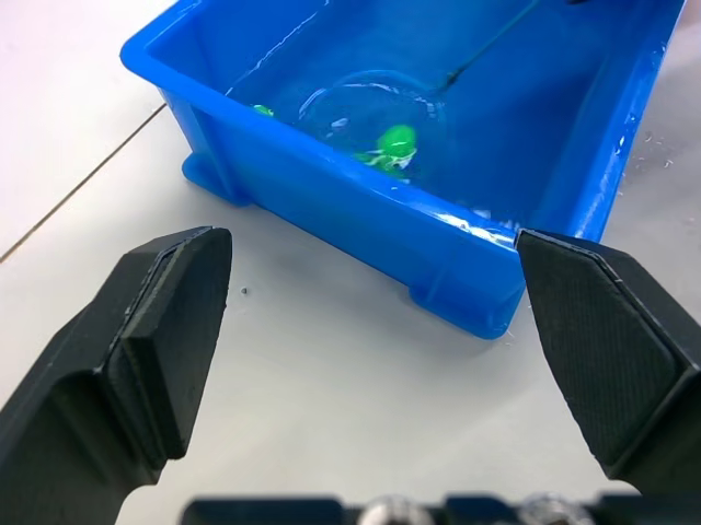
Question: How far does the camera sit from point x=131, y=147 (millimetres)?
Answer: approximately 267 mm

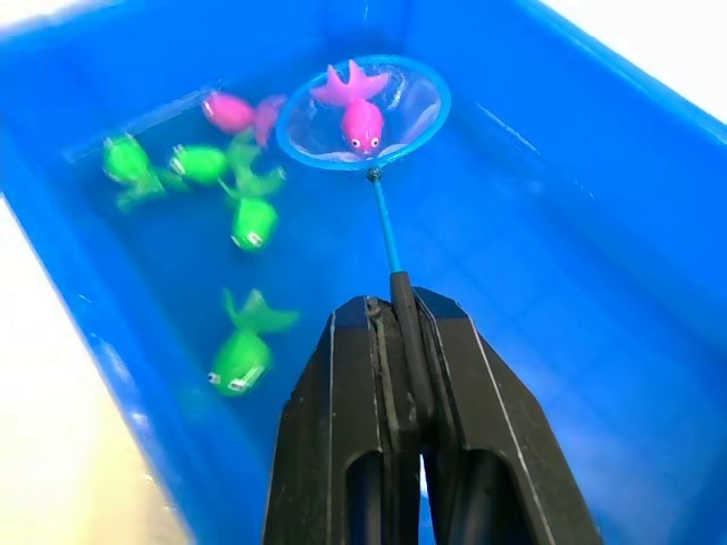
Question: How far does the camera sit from point x=454, y=218 (millimetres)?
Answer: approximately 202 mm

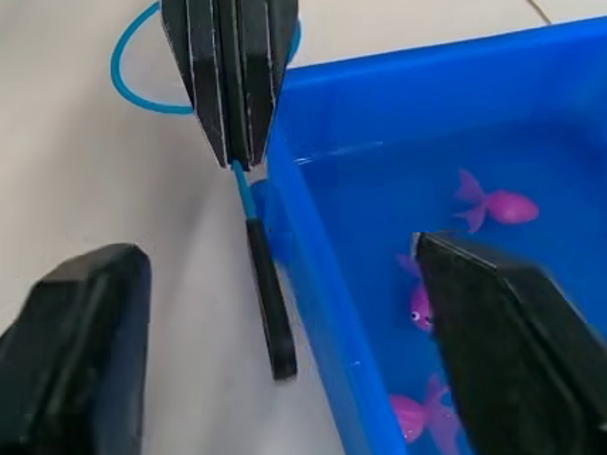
Question: How far does the camera sit from point x=494, y=318 (millimetres)?
Answer: approximately 73 mm

